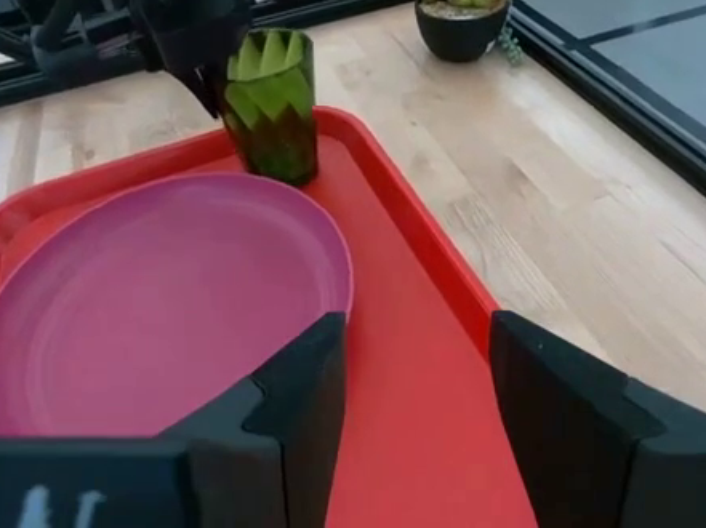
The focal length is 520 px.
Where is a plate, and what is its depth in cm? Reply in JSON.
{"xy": [188, 277], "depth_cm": 39.2}
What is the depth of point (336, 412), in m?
0.091
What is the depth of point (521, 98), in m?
0.526
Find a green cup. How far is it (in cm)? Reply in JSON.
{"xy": [269, 79], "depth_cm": 37.5}
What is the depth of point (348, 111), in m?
0.541
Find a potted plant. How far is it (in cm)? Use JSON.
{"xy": [461, 7], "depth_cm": 53.8}
